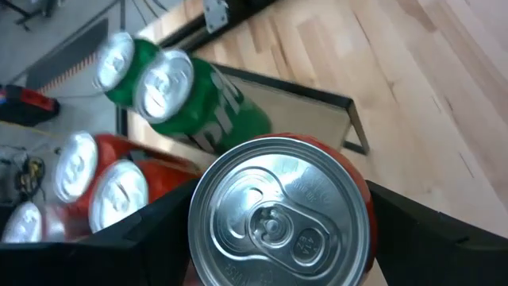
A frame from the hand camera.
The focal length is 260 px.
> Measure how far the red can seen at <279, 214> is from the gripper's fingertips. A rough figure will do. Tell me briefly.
Close to 3 cm.
